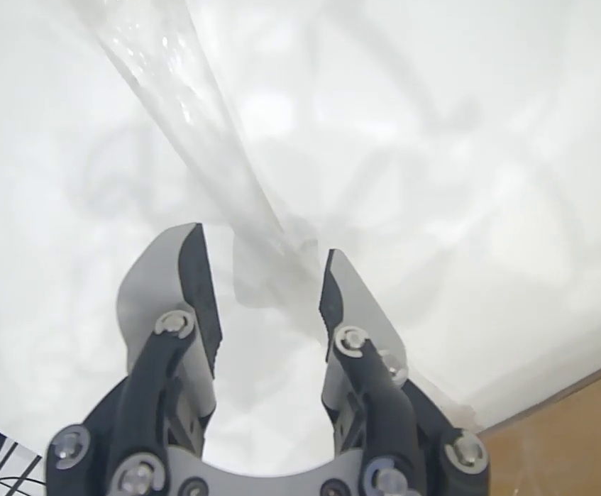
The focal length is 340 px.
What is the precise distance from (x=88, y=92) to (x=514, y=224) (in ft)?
0.57

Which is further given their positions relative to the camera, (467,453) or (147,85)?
(147,85)

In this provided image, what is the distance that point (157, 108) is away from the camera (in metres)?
0.12

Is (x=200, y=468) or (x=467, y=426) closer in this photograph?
(x=200, y=468)

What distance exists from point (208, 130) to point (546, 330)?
17.1cm

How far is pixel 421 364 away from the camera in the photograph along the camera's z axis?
0.573ft

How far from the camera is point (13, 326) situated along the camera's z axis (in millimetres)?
183

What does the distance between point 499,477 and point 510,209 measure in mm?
137

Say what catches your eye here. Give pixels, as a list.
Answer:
- clear tape strip [140,45]

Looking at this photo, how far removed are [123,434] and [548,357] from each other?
0.19 meters

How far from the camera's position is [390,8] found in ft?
0.35

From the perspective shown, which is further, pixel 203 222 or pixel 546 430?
pixel 546 430

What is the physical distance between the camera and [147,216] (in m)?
0.14

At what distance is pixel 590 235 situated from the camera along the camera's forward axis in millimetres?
139

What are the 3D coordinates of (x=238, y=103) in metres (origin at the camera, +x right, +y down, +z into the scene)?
(-0.023, -0.053, 0.123)

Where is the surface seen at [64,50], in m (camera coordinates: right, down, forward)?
(-0.088, -0.074, 0.116)

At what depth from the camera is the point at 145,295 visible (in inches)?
3.78

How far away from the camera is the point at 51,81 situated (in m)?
0.12
